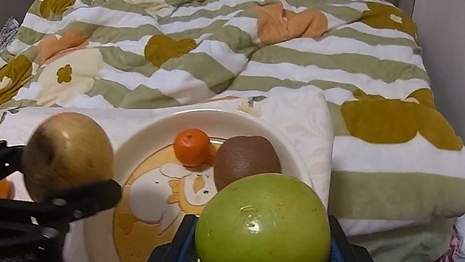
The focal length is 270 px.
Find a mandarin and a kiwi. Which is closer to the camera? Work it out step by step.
Mandarin: at (192, 147), depth ≈ 24.2 cm
Kiwi: at (247, 161), depth ≈ 21.5 cm
Compare the depths: 21.5 < 24.2
Closer: kiwi
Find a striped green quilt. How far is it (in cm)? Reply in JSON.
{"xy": [214, 42], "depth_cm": 62.3}
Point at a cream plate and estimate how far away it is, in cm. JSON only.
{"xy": [285, 153], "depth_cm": 23.3}
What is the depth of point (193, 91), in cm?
55.5
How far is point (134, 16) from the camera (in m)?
0.788
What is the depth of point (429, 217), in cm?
37.0
